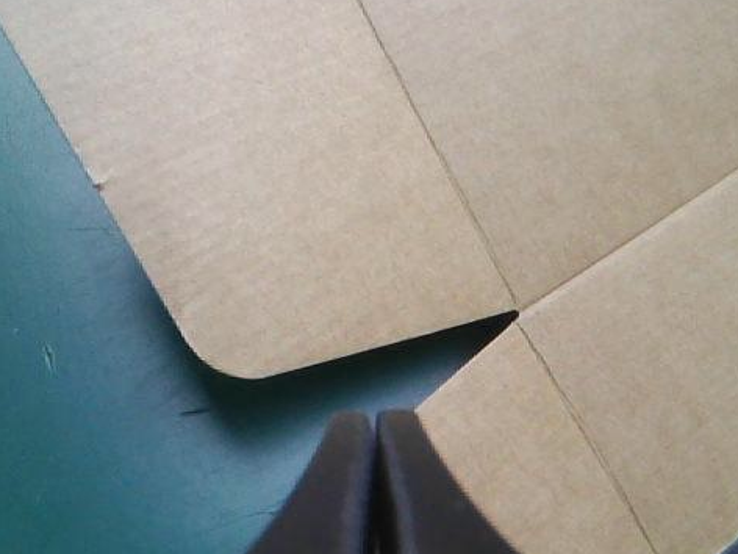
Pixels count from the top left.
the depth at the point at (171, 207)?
About 23.2 centimetres
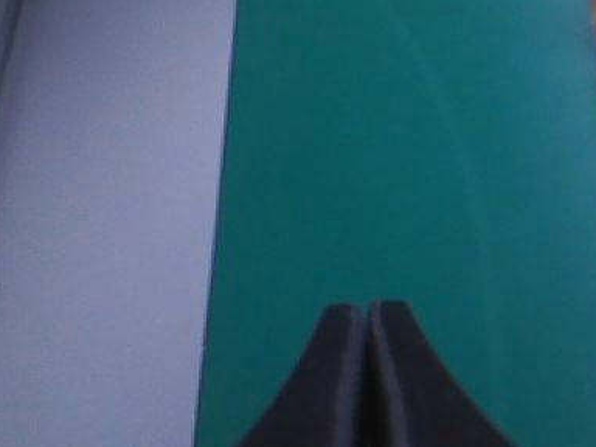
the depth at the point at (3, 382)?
About 81.3 centimetres
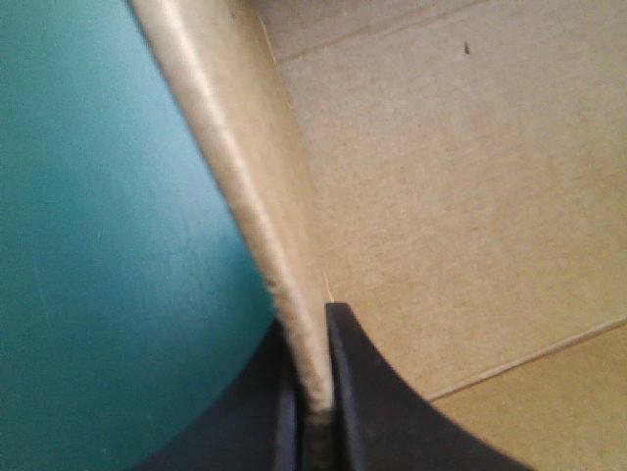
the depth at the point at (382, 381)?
About 8.1 centimetres
